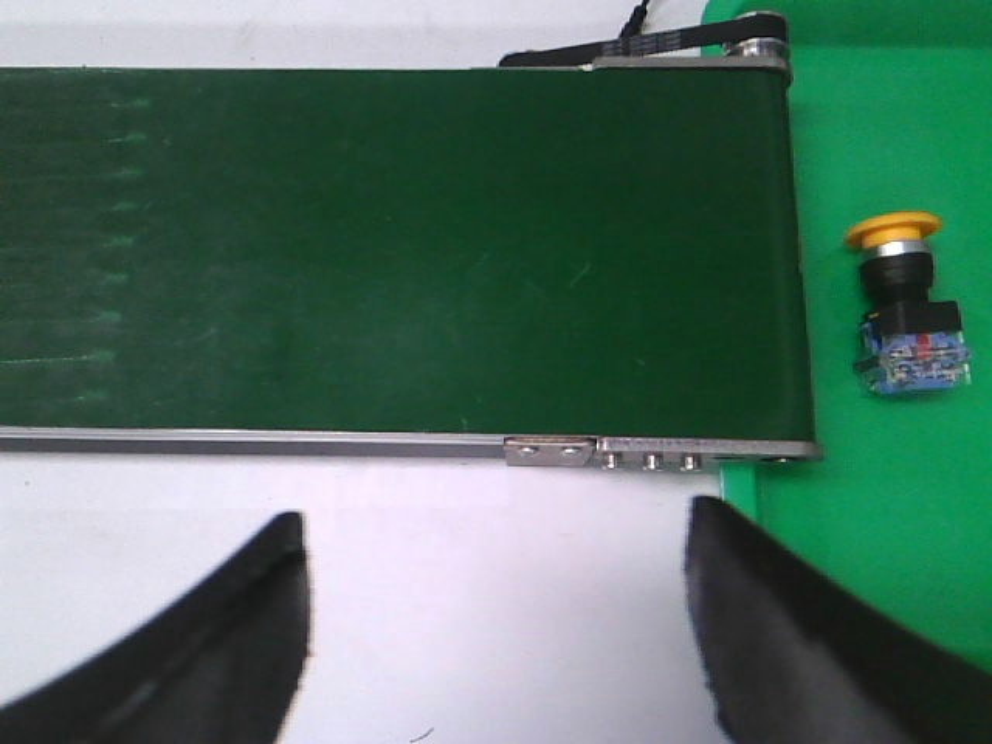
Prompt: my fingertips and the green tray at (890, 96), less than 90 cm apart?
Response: Yes.

